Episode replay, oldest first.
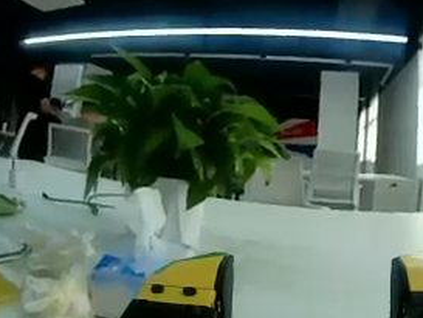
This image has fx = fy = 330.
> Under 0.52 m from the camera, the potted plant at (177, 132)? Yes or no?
Yes
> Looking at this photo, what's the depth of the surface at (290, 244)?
About 0.64 m
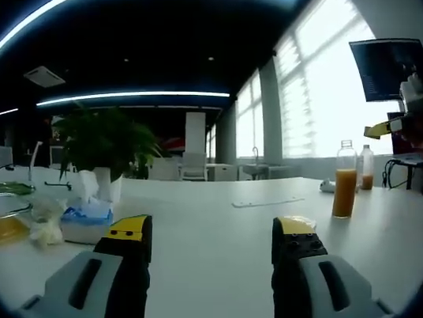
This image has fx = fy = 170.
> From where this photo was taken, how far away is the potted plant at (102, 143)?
About 0.34 m
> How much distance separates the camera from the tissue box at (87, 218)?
About 0.21 m
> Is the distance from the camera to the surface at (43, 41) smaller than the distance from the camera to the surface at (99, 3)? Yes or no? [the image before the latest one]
No
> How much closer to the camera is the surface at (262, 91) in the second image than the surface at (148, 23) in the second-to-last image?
1.55 m
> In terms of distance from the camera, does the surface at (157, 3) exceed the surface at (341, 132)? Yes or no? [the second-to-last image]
No
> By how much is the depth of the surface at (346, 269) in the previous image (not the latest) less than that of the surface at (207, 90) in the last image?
3.61 m
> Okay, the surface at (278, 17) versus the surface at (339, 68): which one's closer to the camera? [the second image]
The surface at (339, 68)
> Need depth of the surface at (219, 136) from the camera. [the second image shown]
About 5.89 m
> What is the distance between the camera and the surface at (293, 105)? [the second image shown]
About 1.94 m
